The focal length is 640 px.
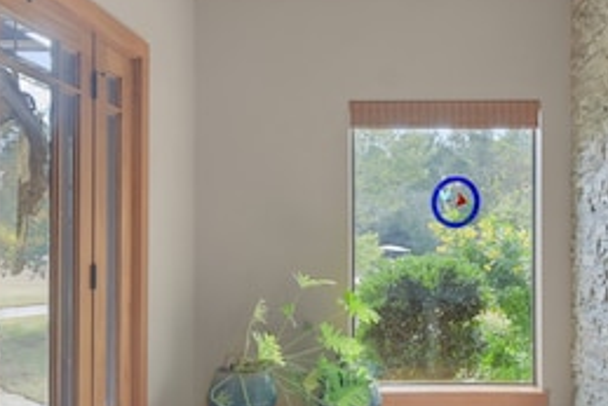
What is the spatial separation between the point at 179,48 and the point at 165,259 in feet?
3.98

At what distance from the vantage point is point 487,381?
148 inches

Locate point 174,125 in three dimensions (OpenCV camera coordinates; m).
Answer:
(-0.69, -0.42, 3.76)

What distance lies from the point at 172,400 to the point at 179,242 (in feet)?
2.89

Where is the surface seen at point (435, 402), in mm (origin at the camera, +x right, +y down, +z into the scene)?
(810, 1214, 3712)

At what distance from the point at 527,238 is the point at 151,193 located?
2181 mm

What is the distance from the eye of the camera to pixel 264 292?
12.9 ft

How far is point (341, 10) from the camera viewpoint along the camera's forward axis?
394cm

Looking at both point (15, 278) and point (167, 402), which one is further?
point (167, 402)

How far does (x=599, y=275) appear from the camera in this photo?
122 inches

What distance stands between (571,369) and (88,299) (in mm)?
2670

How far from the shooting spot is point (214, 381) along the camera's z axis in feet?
11.4

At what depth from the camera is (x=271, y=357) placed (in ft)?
11.0

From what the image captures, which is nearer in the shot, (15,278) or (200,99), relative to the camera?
(15,278)

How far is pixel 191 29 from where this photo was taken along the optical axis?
403cm

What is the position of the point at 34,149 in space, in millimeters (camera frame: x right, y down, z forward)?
(-942, -183, 2480)

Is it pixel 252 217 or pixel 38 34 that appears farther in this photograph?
pixel 252 217

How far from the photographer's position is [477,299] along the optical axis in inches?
150

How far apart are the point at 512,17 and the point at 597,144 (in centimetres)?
103

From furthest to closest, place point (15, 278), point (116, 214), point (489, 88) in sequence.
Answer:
1. point (489, 88)
2. point (116, 214)
3. point (15, 278)

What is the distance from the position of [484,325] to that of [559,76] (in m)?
1.58

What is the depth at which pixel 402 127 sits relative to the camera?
12.8 ft

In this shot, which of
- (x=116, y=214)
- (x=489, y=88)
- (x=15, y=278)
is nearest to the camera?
(x=15, y=278)
